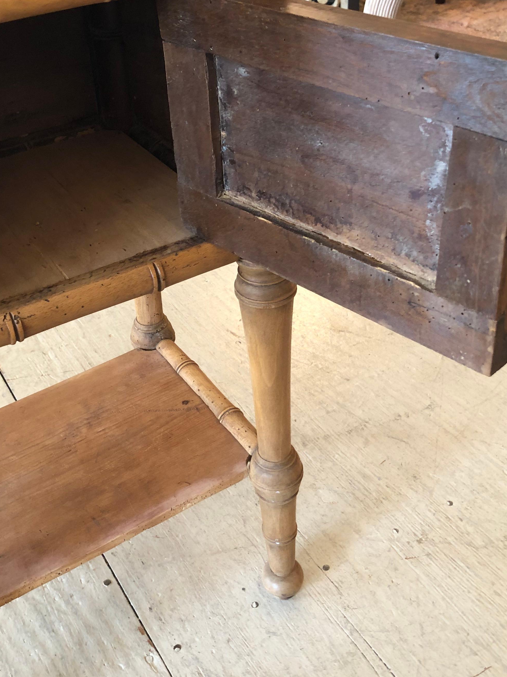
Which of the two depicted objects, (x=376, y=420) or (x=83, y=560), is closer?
(x=83, y=560)

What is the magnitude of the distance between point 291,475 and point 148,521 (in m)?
0.14

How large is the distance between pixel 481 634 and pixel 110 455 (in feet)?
1.31

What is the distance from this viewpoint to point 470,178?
411 millimetres

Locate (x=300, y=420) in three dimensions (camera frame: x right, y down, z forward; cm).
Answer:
(6, 10, 107)

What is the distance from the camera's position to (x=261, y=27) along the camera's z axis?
48 centimetres

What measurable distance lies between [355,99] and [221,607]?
1.93ft

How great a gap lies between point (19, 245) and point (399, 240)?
345 mm

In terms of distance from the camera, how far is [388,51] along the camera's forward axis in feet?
1.35

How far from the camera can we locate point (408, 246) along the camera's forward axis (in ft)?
1.54

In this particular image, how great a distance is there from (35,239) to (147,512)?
0.28 m

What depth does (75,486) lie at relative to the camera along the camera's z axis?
83 cm

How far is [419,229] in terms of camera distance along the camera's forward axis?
1.51 feet

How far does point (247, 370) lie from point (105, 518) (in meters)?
0.41

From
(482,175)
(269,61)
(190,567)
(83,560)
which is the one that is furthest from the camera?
(190,567)

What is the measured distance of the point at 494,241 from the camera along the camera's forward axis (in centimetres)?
42

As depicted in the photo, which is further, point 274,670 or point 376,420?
point 376,420

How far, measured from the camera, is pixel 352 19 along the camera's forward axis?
43 cm

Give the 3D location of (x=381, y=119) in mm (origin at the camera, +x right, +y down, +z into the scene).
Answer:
(69, -117, 444)

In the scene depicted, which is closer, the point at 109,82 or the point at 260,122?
the point at 260,122

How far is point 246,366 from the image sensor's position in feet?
3.83

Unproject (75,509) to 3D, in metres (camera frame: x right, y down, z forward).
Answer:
(-0.17, 0.16, 0.80)

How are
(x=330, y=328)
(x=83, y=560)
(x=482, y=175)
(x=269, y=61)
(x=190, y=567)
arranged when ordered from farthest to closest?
(x=330, y=328)
(x=190, y=567)
(x=83, y=560)
(x=269, y=61)
(x=482, y=175)
